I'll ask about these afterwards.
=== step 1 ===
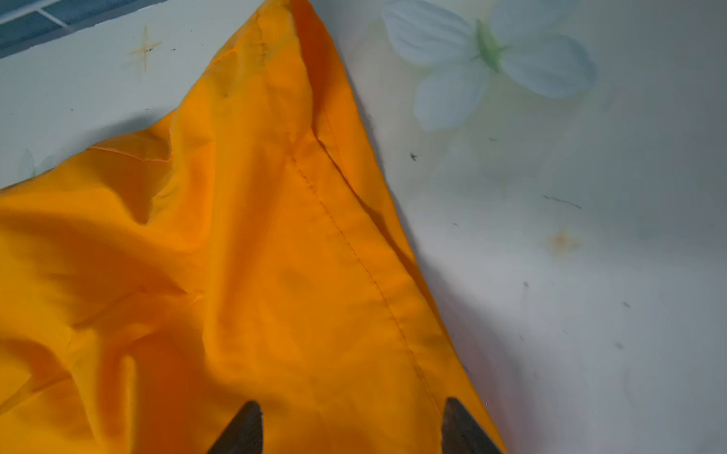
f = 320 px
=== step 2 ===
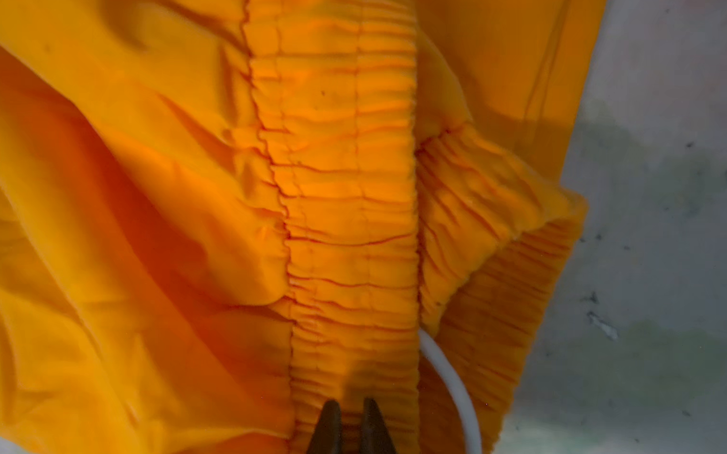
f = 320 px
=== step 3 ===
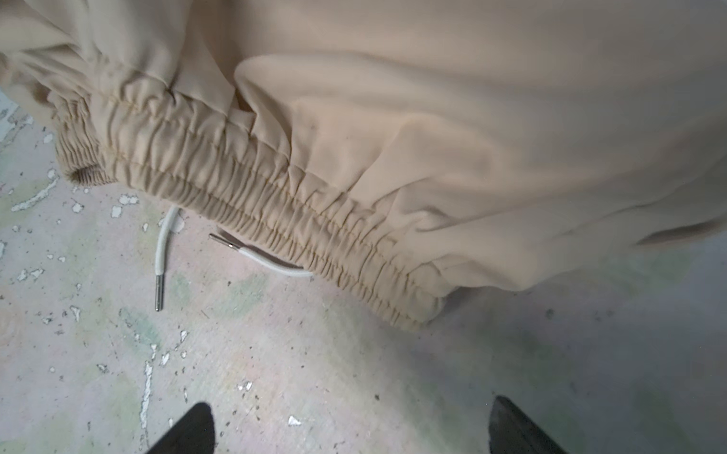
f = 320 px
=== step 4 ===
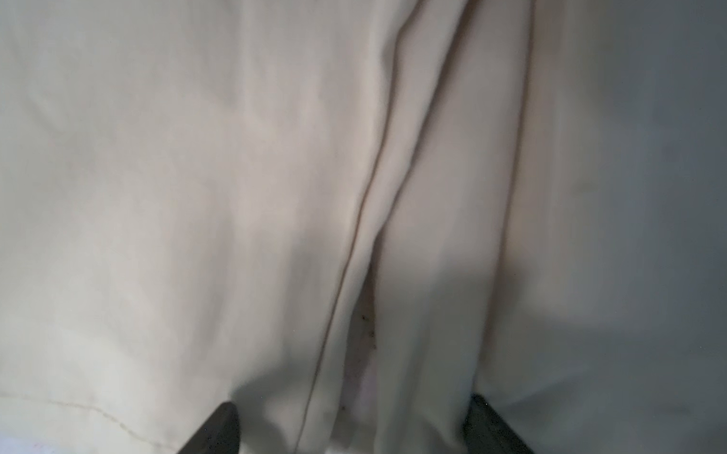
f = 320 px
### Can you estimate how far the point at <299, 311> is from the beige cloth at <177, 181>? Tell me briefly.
0.048 m

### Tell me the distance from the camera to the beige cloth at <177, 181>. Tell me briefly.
0.086 m from the camera.

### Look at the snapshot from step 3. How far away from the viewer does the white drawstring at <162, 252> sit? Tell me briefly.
It's about 0.192 m away.

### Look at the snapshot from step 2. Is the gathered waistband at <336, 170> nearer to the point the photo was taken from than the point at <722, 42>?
yep

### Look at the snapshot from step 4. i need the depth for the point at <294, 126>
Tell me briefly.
Roughly 0.082 m.

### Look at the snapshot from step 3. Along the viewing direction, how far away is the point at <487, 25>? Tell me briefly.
Maybe 0.145 m.

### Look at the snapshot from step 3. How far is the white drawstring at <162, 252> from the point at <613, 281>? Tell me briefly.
Around 0.247 m.

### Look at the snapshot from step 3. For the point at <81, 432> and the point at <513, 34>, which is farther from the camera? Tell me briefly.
Looks like the point at <81, 432>.

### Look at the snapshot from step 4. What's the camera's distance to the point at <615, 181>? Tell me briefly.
It's 0.084 m away.

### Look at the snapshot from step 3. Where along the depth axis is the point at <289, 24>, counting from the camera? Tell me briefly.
Roughly 0.150 m.

